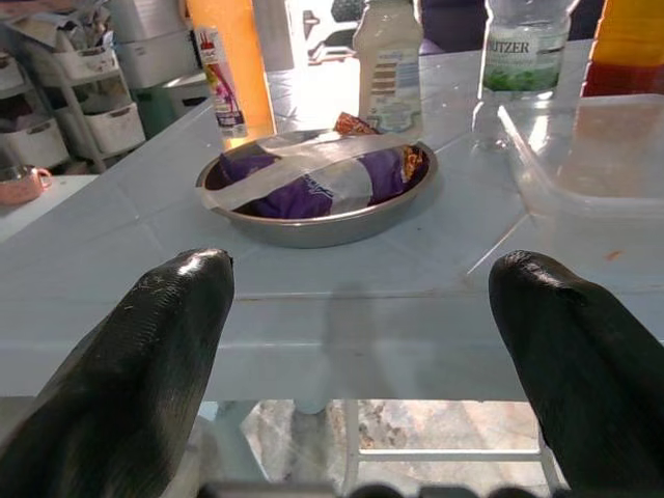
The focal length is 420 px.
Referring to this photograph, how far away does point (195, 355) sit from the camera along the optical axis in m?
0.079

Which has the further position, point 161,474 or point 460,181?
point 460,181

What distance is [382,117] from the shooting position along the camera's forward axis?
36.2 cm

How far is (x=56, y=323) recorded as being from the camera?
231 millimetres

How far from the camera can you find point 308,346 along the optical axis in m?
0.199

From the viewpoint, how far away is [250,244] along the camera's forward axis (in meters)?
0.272

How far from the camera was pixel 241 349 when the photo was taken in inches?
7.96

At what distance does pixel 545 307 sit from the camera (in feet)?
0.252

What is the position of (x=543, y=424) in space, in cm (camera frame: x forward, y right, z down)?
(8.0, 4.0, 3.4)

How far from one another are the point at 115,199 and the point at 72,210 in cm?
3.5

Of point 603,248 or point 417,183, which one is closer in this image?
point 603,248

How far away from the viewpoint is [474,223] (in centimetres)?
26.4

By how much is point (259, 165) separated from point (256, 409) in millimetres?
885

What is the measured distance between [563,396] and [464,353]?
11.9 cm

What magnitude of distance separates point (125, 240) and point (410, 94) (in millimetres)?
250

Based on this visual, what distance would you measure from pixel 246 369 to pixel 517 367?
0.472ft

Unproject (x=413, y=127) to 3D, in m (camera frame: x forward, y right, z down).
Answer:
(0.374, 0.070, -0.106)

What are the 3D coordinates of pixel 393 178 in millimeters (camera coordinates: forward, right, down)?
(293, 41, -47)

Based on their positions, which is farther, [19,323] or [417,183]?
[417,183]

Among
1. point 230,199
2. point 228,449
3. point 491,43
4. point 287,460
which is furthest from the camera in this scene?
point 287,460

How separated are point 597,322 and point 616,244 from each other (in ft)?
0.638

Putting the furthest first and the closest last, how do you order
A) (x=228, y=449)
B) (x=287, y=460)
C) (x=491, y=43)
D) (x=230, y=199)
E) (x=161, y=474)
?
(x=287, y=460) → (x=228, y=449) → (x=491, y=43) → (x=230, y=199) → (x=161, y=474)

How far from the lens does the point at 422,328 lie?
7.81 inches
